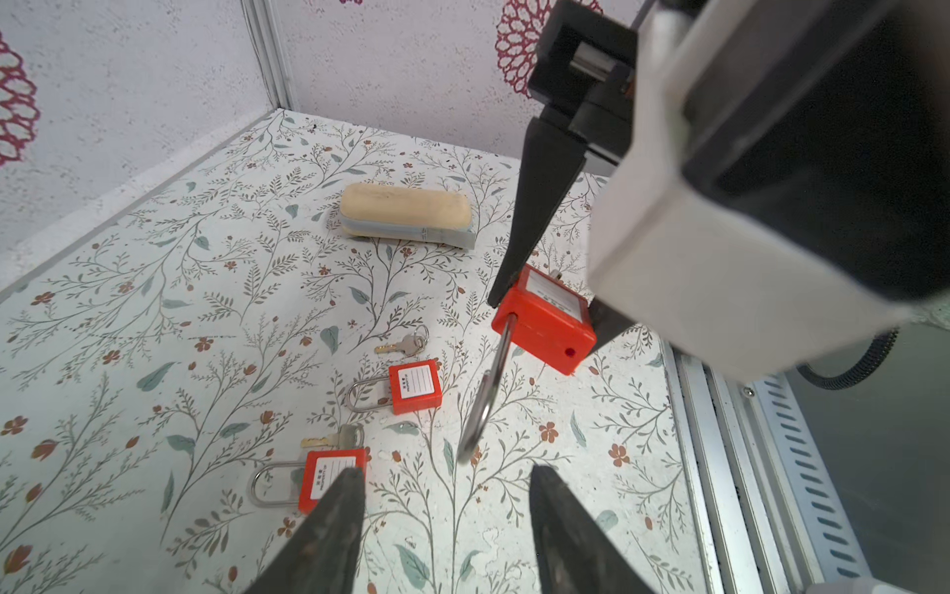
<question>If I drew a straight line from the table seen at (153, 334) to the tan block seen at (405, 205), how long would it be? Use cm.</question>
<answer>Approximately 30.1 cm.</answer>
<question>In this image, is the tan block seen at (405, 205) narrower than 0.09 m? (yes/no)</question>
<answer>yes</answer>
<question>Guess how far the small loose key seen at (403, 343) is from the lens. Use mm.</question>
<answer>It's about 353 mm away.</answer>
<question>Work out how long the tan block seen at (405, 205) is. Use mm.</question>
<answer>Roughly 172 mm.</answer>
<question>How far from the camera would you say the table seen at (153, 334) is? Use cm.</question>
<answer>34.2 cm, roughly.</answer>
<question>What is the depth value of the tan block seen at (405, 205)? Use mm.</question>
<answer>I'd say 434 mm.</answer>
